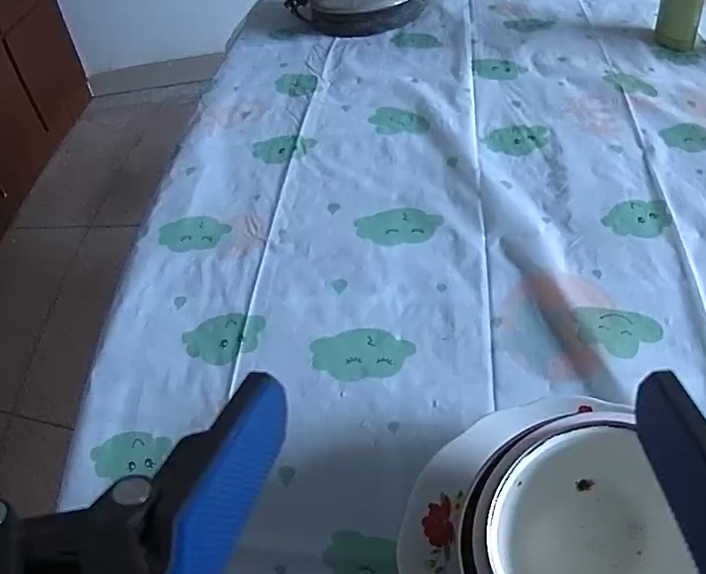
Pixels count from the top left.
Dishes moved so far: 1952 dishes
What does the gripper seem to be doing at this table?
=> Handling dishes
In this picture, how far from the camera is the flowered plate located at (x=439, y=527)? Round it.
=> I'd say 27 cm.
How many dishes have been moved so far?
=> So far, 1952 dishes have been moved.
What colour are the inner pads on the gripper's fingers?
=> Blue
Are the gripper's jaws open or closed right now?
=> The gripper's jaws are wide open.
